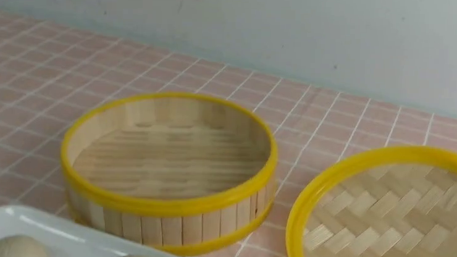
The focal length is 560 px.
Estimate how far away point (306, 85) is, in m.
0.878
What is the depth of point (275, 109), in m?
0.808
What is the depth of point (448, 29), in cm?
76.3
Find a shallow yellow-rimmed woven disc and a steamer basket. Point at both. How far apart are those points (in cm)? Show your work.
Shallow yellow-rimmed woven disc: pixel (406, 210), depth ≈ 58.2 cm
Steamer basket: pixel (170, 154), depth ≈ 64.9 cm
Offset across the image ≈ 26.7 cm
Depth offset = 64.9 − 58.2 = 6.7 cm
Distance = √(offset across the image² + depth offset²) = √(26.7² + 6.7²) = 27.5 cm
